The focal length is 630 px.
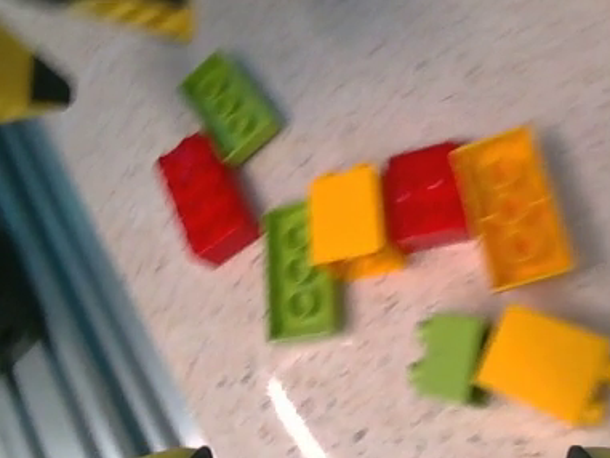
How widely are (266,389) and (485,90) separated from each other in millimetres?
170

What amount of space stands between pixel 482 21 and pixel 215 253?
171mm

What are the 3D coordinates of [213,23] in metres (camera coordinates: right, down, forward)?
(-0.053, -0.121, 0.381)

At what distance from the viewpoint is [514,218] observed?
238mm

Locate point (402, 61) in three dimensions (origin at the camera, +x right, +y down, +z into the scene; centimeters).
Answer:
(4.9, -8.3, 30.9)

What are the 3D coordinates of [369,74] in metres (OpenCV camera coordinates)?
(0.033, -0.078, 0.317)

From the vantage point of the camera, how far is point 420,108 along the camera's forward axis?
0.972 feet

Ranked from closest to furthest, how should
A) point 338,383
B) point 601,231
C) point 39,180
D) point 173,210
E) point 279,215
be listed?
point 601,231, point 338,383, point 279,215, point 173,210, point 39,180

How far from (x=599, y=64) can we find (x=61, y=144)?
31.4 centimetres

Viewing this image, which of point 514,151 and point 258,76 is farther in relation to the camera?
point 258,76

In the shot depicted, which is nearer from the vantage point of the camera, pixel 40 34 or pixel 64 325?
pixel 64 325

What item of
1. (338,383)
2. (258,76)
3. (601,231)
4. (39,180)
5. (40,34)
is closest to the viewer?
(601,231)

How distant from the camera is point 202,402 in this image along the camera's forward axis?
30.1 centimetres

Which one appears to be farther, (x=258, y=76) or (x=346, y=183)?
(x=258, y=76)

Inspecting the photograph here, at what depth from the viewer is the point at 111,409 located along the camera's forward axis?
32.9 centimetres

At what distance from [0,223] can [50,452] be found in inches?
5.89

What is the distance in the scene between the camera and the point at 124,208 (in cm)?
36.5

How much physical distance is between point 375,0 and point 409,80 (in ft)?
0.182

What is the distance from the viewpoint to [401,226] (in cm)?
26.0

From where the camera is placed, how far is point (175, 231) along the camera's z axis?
0.343 metres

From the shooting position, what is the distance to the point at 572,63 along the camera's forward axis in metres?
0.267

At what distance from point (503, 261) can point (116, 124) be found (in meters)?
0.256

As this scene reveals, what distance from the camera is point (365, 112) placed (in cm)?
31.0
